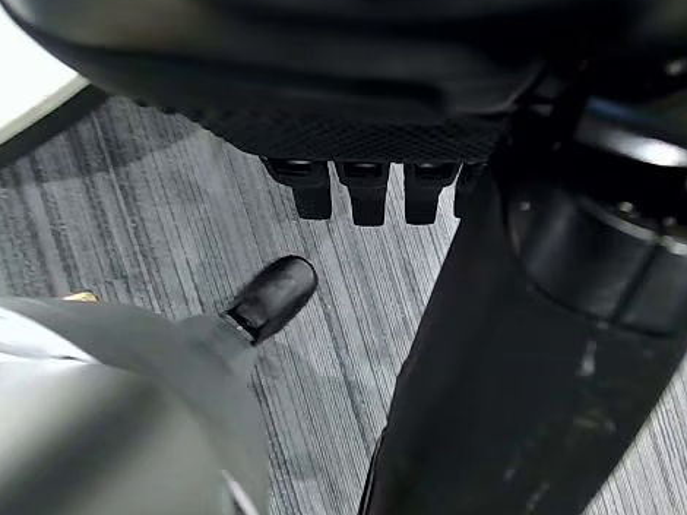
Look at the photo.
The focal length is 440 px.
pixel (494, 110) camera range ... 6.0 cm
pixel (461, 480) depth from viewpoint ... 6.7 cm
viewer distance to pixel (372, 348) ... 62.9 cm
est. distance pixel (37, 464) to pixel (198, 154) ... 58.2 cm
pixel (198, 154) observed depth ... 64.2 cm
